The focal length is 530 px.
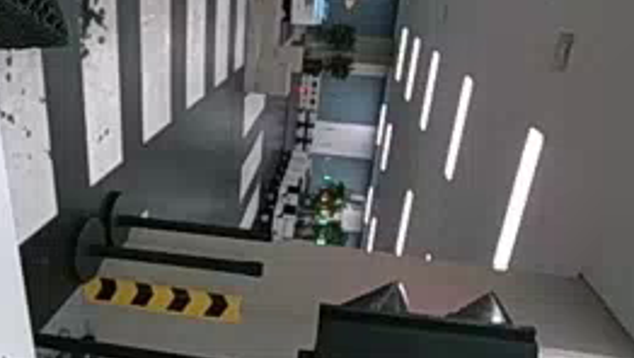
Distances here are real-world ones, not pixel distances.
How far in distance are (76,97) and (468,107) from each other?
16.018ft

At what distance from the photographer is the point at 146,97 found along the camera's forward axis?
3.127m

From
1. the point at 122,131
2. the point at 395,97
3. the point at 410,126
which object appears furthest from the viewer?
the point at 395,97

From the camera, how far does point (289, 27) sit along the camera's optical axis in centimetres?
949.1

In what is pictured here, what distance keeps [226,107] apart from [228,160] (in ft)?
2.354

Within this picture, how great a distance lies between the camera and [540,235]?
3820 mm

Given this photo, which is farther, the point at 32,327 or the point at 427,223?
the point at 427,223

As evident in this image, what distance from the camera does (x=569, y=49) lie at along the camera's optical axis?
12.506 ft

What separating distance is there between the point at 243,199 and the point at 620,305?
17.839ft

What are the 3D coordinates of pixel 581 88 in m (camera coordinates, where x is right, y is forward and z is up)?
(1.676, 3.543, 0.575)

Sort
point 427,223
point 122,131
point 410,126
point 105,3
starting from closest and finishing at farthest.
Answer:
point 105,3 → point 122,131 → point 427,223 → point 410,126

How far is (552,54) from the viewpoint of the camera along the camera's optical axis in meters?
4.038

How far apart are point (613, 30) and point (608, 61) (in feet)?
0.593

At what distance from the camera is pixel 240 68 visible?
6211 mm

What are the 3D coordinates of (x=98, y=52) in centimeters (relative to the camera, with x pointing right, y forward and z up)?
(-104.1, 242.7, 60.4)

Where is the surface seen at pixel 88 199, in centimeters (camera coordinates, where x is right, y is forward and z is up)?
(-112.5, 247.8, -10.0)

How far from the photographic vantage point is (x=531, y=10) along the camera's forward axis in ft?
15.303

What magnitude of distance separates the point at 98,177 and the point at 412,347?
1.734 metres

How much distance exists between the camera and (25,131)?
73.95 inches

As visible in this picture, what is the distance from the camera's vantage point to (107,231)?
2.719 meters

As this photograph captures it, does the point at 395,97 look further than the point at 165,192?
Yes

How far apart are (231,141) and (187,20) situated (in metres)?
2.321

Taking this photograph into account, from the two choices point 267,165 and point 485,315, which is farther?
point 267,165
